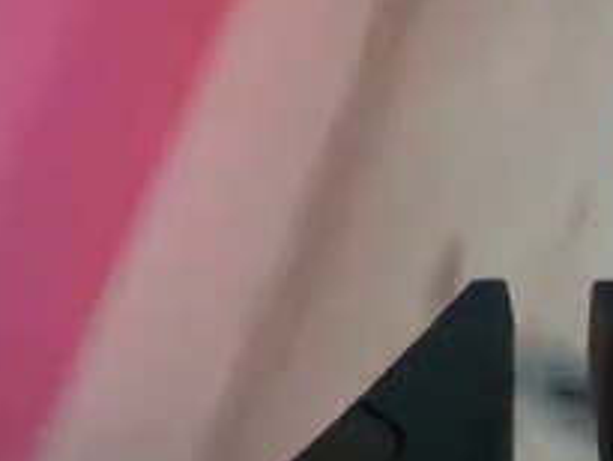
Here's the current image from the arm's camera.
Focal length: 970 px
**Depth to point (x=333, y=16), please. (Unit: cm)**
That's 29.2cm.

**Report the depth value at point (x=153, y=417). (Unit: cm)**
It's roughly 27.0cm from the lens.

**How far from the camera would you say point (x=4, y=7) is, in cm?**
Point (x=4, y=7) sits about 33.5cm away.

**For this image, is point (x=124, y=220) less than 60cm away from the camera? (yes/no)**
Yes

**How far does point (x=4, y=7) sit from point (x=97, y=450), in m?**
0.152m

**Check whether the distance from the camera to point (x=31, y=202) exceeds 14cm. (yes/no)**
Yes

